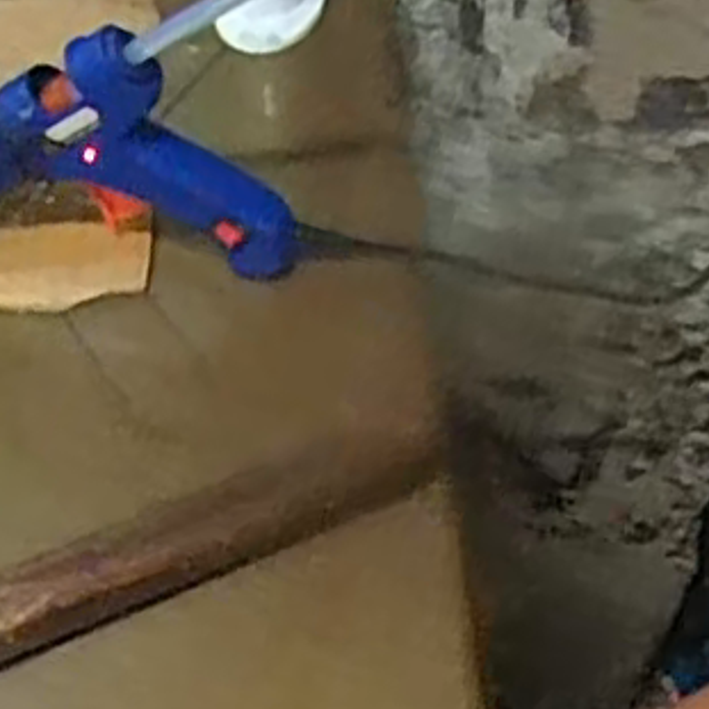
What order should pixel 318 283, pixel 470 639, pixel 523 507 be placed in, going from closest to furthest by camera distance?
pixel 470 639 < pixel 318 283 < pixel 523 507

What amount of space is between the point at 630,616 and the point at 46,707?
641mm

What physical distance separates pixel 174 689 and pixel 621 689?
0.692 metres

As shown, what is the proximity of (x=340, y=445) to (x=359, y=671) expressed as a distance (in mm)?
65

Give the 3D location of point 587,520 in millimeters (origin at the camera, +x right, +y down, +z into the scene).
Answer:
(141, 102, 859)

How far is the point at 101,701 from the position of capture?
1.237 ft

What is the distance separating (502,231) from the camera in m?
0.651

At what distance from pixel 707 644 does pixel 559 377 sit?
0.316 m

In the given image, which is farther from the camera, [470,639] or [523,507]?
[523,507]

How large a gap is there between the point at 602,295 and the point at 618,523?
0.229 metres

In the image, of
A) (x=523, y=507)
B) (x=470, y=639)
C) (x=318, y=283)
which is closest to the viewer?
(x=470, y=639)

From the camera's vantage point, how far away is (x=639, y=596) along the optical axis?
3.057ft

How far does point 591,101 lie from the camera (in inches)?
22.76

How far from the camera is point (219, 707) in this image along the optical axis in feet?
1.242

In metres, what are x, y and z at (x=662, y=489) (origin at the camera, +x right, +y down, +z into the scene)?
(0.182, 0.079, 0.839)

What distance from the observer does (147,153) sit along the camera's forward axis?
0.435 metres

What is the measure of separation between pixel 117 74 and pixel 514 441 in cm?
42.9

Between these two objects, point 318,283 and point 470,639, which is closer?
point 470,639

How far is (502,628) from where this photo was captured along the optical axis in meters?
0.952

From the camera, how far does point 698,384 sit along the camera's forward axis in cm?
75.8

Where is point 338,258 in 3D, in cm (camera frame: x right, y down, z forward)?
(-0.6, -3.4, 48.0)

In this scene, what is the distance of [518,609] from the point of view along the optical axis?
0.932 metres
